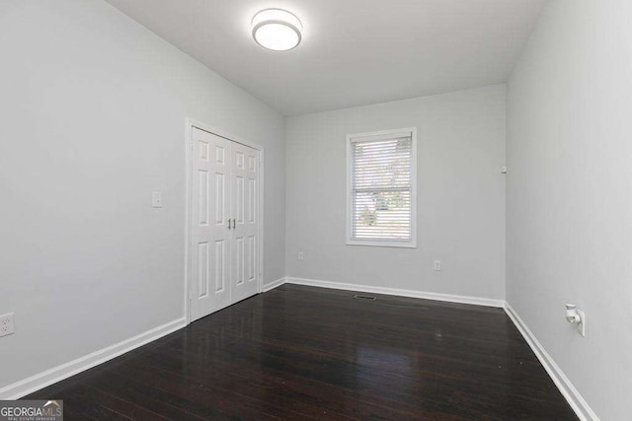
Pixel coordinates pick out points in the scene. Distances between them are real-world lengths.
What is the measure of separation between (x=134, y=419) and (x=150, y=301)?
114 centimetres

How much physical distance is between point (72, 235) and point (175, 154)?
1097mm

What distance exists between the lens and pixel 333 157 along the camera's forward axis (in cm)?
443

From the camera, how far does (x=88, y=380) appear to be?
1.98 meters

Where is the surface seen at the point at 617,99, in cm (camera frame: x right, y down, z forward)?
(136, -50, 134)

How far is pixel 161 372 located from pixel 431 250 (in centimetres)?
320

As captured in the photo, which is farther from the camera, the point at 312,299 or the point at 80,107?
the point at 312,299

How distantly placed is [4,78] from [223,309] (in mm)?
2647

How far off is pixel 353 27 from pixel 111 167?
87.6 inches

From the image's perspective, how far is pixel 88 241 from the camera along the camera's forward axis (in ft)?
6.99

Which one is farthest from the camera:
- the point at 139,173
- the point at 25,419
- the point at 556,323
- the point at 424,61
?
the point at 424,61

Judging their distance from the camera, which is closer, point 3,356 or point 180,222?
point 3,356

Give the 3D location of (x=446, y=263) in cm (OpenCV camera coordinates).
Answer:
(167, 68, 381)

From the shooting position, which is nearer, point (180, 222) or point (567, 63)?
point (567, 63)

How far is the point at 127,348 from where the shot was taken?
239cm

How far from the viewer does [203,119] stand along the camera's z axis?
3.14m

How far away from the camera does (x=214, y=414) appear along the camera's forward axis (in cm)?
165

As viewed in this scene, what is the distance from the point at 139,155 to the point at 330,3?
6.33ft

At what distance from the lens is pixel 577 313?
1.70 m

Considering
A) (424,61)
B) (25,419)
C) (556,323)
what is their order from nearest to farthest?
(25,419), (556,323), (424,61)

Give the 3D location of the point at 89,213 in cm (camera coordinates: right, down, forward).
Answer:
(-162, 2, 214)

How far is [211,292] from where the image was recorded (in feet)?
10.7

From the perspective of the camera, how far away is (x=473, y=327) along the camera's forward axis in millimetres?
2896
